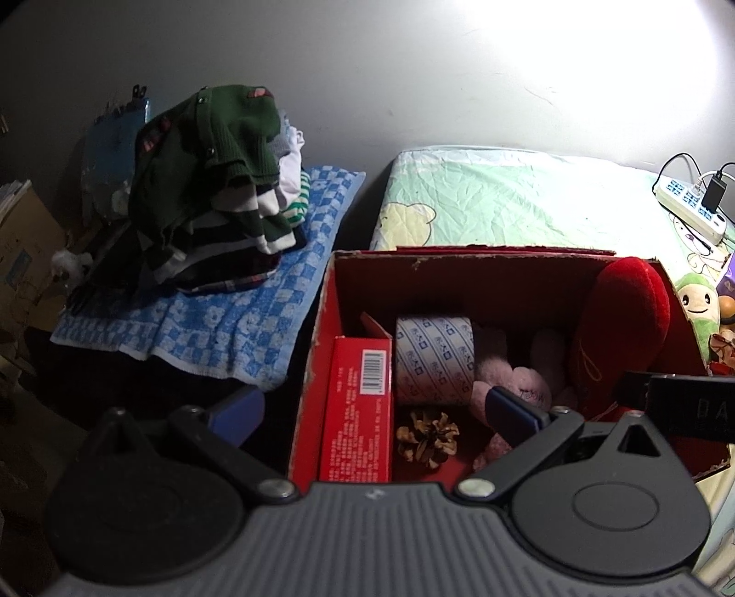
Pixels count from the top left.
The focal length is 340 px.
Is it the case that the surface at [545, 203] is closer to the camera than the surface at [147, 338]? nope
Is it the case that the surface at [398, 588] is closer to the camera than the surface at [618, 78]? yep
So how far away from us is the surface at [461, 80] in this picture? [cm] 49.3 centimetres
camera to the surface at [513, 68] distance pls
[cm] 45.4 centimetres
